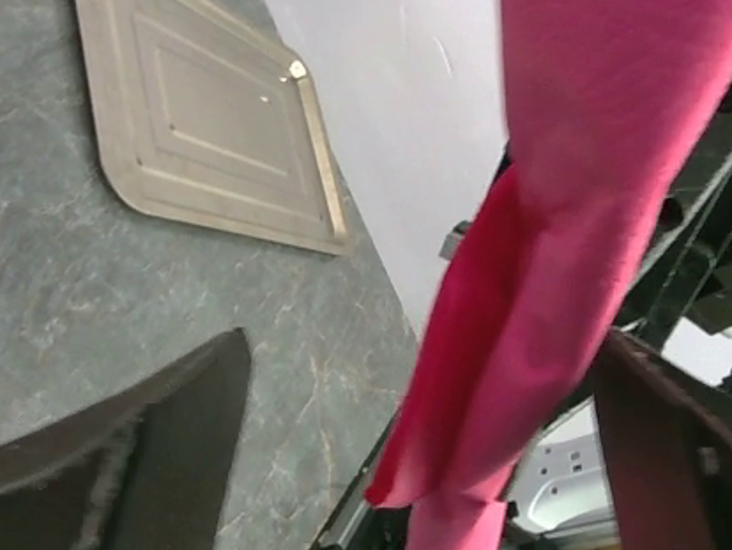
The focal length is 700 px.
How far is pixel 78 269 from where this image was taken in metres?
0.46

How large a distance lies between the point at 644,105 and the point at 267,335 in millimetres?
552

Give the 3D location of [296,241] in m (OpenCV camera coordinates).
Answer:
(-0.068, -0.034, 0.698)

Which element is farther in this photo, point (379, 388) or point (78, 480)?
point (379, 388)

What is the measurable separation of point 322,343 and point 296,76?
329 mm

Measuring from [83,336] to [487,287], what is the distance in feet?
1.25

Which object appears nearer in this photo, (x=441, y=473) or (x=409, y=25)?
(x=441, y=473)

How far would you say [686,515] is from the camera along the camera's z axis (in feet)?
0.30

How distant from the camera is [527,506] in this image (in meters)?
0.57

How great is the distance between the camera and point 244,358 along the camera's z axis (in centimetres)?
14.6

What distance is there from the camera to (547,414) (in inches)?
4.94

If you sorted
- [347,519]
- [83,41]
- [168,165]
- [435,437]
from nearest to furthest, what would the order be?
[435,437] → [83,41] → [168,165] → [347,519]

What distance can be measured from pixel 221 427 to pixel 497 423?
5.1 centimetres

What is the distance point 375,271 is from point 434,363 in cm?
72.1

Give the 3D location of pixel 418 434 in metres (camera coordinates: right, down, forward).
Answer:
(0.011, 0.032, 0.141)

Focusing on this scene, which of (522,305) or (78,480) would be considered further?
(522,305)

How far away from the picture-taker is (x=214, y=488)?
0.416 feet

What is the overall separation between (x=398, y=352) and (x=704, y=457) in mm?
754

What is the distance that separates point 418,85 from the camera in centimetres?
82.8

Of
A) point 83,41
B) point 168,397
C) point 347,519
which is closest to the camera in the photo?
point 168,397

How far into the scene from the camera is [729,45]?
0.07m

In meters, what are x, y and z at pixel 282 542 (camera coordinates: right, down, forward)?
(-0.064, 0.205, 0.544)

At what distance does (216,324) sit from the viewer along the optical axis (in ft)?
1.84
